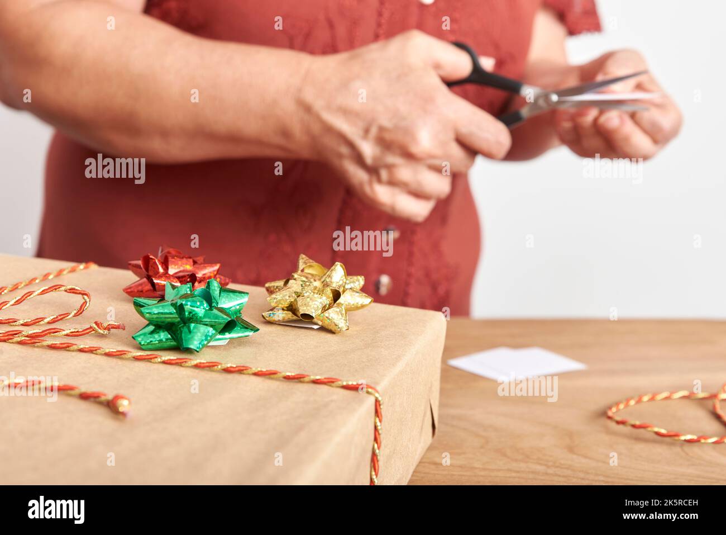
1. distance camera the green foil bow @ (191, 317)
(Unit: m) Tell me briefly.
0.579 meters.
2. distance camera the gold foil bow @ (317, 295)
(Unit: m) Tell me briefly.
0.625 meters.
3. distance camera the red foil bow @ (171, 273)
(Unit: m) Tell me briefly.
0.648 meters.
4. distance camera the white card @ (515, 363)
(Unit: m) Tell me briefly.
0.774 meters.
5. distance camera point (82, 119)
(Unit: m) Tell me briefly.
0.791 meters.
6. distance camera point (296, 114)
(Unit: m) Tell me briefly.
0.767 meters.
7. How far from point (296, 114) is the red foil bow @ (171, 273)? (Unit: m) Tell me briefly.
Best guess: 0.169 meters.
